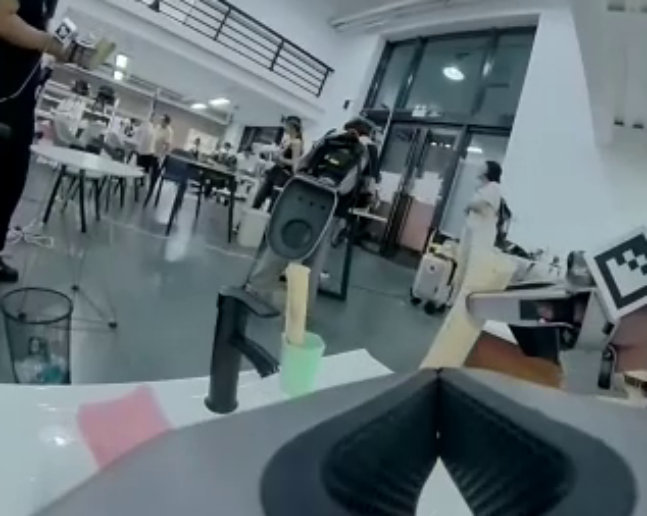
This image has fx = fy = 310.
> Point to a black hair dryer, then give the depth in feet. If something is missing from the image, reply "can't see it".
can't see it
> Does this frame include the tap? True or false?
true
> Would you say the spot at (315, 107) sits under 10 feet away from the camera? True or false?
false
